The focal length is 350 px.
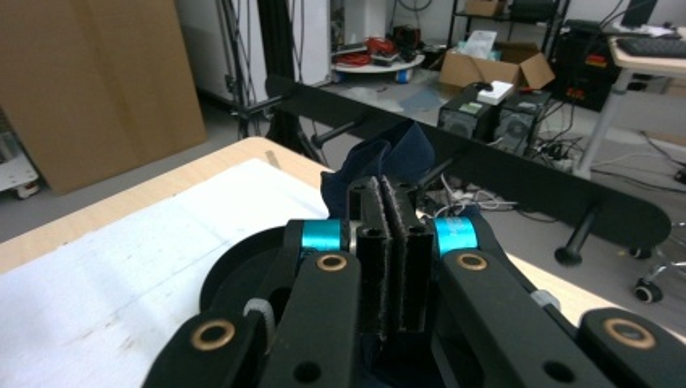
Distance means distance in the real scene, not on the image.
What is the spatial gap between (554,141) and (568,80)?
2.815 feet

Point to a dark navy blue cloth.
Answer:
(381, 157)

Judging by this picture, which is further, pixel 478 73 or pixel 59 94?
pixel 478 73

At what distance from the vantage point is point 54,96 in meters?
1.366

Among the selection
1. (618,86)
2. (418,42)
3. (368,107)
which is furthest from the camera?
(418,42)

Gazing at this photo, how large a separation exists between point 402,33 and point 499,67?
3.820ft

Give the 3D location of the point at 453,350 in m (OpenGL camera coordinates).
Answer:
(0.023, -0.033, -0.073)

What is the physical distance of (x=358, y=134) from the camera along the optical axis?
220mm

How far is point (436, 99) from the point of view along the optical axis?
99.04 inches

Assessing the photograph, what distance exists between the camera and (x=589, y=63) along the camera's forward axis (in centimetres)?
228.3

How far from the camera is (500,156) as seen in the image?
0.166 m

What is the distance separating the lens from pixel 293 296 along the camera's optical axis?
0.061 meters

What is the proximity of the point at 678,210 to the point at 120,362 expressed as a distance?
78.87 inches

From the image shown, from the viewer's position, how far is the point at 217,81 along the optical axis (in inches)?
82.00

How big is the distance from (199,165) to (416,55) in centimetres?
282.1

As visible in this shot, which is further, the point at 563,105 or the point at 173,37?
the point at 563,105

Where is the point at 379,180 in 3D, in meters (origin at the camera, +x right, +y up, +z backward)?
(0.012, 0.004, -0.120)

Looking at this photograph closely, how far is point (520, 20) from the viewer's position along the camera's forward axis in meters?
2.608
